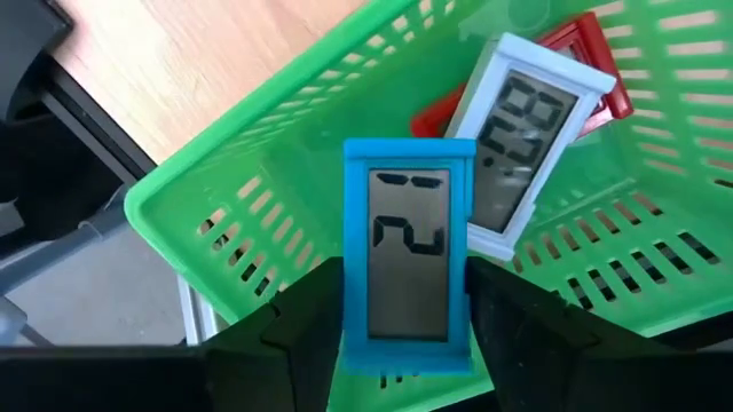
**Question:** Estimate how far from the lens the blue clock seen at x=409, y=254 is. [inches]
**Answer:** 3.9 inches

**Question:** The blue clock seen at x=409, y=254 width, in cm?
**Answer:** 3.3 centimetres

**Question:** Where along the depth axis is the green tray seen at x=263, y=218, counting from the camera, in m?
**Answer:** 0.146 metres

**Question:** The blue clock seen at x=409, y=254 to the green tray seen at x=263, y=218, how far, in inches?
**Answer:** 2.8 inches

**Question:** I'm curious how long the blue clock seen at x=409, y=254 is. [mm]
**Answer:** 60 millimetres

